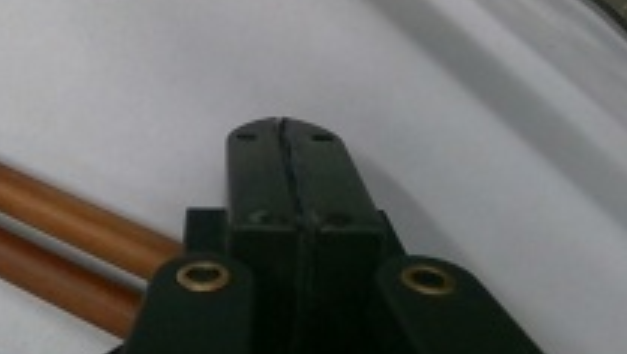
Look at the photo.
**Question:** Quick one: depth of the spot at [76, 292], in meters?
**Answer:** 0.090 meters

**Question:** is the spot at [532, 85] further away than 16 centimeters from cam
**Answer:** no

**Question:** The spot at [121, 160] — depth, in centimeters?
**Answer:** 10.9 centimeters

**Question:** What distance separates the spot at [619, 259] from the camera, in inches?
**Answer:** 4.6 inches

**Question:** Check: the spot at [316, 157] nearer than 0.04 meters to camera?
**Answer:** no

